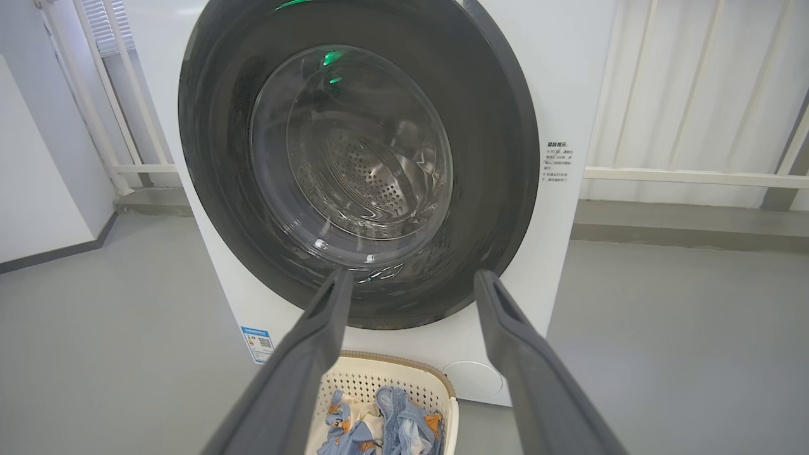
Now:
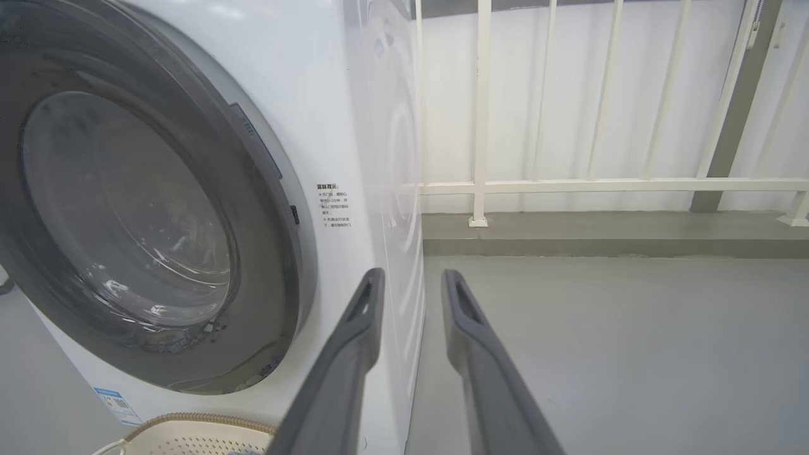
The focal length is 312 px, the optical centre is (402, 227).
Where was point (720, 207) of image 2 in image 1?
[793, 206]
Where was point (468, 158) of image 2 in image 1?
hidden
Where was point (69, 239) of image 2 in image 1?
[267, 184]
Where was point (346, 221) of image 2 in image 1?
[564, 176]
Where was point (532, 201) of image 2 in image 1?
[603, 189]
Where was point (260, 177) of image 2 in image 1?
[531, 129]
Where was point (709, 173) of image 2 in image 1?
[791, 170]
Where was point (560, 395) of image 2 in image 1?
[659, 363]
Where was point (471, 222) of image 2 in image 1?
hidden
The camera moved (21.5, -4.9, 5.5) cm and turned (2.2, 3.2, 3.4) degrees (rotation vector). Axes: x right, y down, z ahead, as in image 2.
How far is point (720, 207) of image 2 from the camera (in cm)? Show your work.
Same point in image 1: (793, 206)
Lens distortion: too large to triangulate
Depth by eye ≈ 109.2 cm
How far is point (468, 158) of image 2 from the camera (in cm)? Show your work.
Same point in image 1: hidden, so can't triangulate
Depth by eye ≈ 111.6 cm
